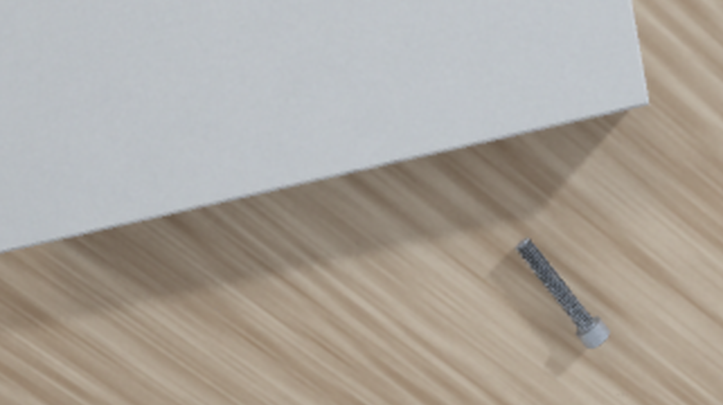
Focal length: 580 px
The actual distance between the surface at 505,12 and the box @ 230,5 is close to 7.0 cm.
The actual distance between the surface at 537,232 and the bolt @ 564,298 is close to 2.2 cm.
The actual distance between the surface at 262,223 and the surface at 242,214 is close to 0.7 cm.
